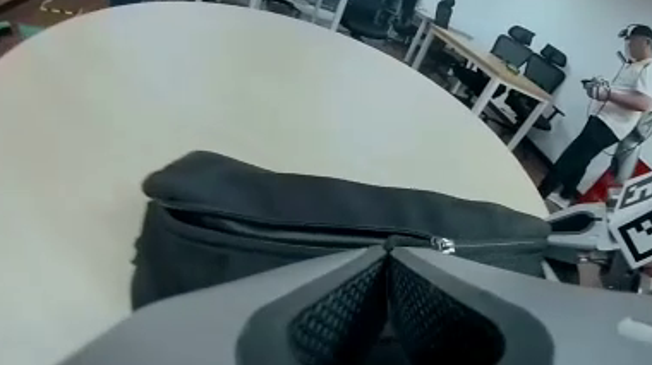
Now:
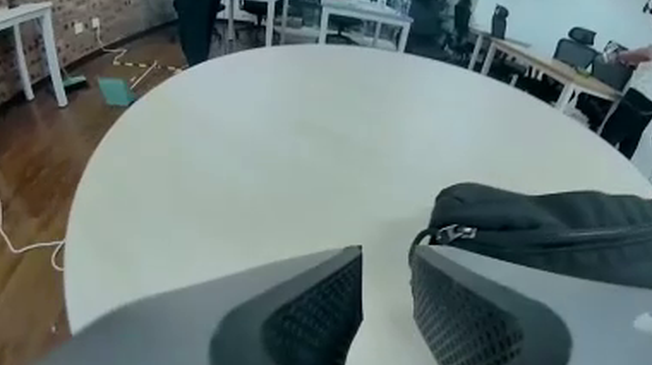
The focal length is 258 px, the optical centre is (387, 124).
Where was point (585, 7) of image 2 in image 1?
[531, 9]
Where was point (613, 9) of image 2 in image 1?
[561, 17]
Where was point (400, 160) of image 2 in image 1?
[211, 129]
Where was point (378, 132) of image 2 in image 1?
[206, 99]
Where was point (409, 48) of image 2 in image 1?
[345, 22]
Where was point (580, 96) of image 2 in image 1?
[510, 93]
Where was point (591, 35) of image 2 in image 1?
[529, 35]
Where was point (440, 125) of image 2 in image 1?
[285, 99]
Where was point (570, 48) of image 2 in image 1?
[507, 45]
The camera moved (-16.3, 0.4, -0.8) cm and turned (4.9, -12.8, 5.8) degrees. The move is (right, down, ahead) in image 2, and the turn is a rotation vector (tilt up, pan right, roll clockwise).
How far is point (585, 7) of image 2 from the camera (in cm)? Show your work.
Match in image 1: (531, 9)
Lens distortion: too large to triangulate
Depth by eye ~ 286.7 cm
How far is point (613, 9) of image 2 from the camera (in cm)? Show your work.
Match in image 1: (561, 17)
Lens distortion: too large to triangulate
Depth by eye ~ 246.3 cm
